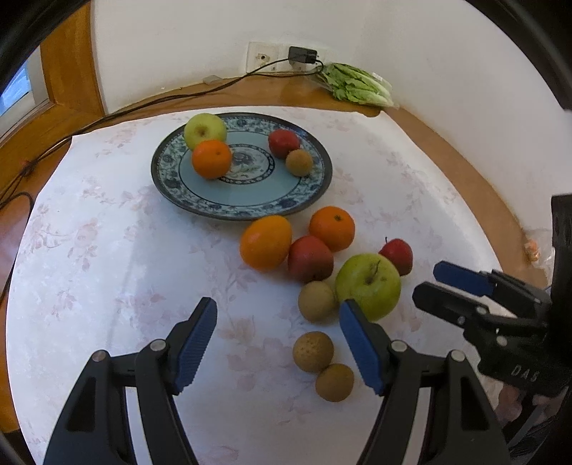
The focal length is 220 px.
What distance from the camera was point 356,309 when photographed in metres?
0.102

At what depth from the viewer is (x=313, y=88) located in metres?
0.411

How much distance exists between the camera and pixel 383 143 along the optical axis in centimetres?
29.4

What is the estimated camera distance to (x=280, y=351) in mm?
126

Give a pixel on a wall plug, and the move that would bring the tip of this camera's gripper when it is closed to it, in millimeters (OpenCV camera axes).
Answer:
(302, 55), offset (62, -490, 253)

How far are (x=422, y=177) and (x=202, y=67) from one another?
47.3 centimetres

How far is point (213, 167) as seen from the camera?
166 millimetres

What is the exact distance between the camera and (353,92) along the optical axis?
0.391 metres

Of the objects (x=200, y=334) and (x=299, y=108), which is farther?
(x=299, y=108)

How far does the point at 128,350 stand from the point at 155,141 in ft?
0.764

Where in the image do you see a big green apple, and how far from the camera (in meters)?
[368,286], 0.115 meters

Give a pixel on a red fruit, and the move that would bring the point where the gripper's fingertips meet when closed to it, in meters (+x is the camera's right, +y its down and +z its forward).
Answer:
[283, 142], offset (0.007, -0.134, 0.068)

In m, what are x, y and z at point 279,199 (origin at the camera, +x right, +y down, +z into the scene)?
(0.002, -0.038, 0.184)

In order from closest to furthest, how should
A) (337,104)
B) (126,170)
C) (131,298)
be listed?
(131,298) < (126,170) < (337,104)

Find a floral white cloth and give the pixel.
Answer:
(107, 268)

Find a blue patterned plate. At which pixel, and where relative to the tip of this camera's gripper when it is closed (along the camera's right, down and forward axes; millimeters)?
(200,200), offset (-62, -70, 39)

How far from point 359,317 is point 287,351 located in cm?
5.6

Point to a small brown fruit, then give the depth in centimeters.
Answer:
(299, 163), 19.0 centimeters

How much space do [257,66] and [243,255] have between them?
50.8 cm

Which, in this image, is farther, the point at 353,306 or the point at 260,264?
the point at 260,264

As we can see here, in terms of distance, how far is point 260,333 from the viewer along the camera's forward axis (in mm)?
130

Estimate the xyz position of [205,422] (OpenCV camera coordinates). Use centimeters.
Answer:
(-4.2, 10.6, 9.3)

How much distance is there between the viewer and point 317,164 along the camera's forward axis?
0.212 metres
